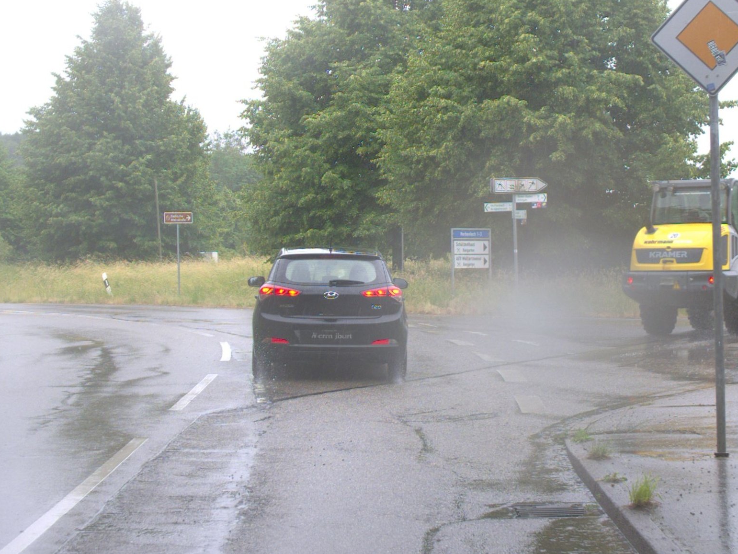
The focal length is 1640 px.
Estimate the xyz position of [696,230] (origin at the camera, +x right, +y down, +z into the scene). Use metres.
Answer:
(5.08, -0.72, 25.53)

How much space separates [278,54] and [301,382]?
35400 mm

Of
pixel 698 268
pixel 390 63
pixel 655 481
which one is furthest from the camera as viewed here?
pixel 390 63

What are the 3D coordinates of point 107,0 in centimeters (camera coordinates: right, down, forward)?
(-1095, -1150, 6845)

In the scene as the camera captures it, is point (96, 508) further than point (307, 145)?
No

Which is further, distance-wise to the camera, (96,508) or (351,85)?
(351,85)

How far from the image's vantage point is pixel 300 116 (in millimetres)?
50953

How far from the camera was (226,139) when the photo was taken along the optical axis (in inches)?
2706

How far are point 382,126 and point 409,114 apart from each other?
0.89 metres

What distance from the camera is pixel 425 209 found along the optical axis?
1662 inches

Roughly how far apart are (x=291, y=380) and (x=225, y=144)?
5195 cm

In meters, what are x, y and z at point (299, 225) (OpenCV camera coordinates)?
(-2.16, -1.58, 50.77)

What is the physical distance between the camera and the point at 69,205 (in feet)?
215

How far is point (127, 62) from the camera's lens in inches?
2651

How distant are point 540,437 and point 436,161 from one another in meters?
27.5

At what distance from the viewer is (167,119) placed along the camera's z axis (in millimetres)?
67274

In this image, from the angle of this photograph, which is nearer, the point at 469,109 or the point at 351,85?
the point at 469,109

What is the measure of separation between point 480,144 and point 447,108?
1.28m

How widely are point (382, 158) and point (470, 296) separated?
15789 millimetres

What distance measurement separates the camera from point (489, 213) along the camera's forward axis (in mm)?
41622

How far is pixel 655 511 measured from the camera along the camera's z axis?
896 cm

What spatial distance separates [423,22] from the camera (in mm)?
49842

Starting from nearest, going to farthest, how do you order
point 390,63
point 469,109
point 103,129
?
point 469,109 < point 390,63 < point 103,129
